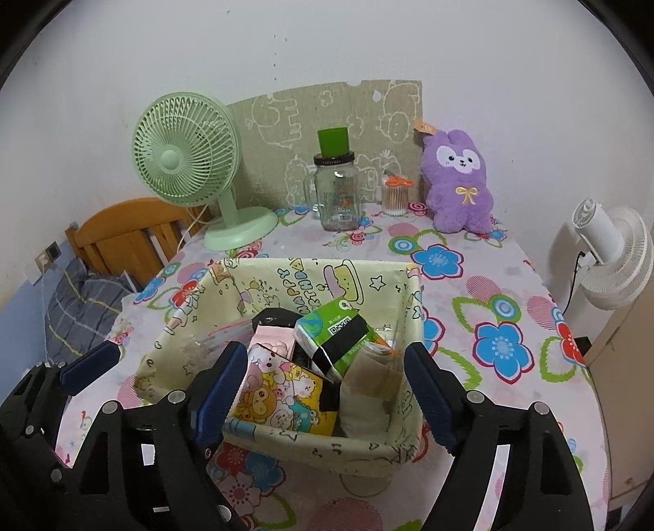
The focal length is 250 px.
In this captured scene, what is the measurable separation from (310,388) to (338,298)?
0.085m

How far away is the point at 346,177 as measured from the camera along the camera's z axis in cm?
39.4

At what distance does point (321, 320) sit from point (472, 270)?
0.254m

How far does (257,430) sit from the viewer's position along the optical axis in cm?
10.7

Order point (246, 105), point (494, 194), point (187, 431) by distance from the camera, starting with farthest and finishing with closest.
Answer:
point (494, 194) → point (246, 105) → point (187, 431)

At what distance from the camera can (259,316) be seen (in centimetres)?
23.0

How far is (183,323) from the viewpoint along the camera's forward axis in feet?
0.618

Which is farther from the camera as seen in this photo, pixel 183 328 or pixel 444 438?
pixel 183 328

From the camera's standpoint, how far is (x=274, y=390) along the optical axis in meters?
0.142

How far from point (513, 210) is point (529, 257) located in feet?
0.578

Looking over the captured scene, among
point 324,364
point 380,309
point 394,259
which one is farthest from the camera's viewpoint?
point 394,259

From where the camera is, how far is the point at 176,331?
0.180m

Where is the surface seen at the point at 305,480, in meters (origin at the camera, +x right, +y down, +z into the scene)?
(-0.015, 0.161, 0.154)

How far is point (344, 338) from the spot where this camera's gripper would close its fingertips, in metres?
0.064

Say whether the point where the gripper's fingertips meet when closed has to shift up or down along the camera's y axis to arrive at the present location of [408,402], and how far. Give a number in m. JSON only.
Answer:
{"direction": "down", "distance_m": 0.027}

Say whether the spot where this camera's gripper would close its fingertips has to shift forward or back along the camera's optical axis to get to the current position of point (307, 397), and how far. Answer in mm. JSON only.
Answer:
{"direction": "forward", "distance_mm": 24}

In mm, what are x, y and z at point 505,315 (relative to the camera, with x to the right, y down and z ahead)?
(220, 44, 249)

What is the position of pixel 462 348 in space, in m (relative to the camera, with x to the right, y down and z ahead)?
(0.144, 0.072, 0.230)

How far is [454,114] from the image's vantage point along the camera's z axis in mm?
388

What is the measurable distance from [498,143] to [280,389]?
60.8 centimetres

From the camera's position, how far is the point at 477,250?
0.357 meters

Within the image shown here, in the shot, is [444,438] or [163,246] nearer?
[444,438]

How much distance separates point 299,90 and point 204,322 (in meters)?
0.477

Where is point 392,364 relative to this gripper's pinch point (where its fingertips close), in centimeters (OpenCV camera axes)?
(4.1, 1.7, 1.9)

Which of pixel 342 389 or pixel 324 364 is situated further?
pixel 324 364

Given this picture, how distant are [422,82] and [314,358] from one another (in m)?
0.526

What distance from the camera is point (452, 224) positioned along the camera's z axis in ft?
1.285
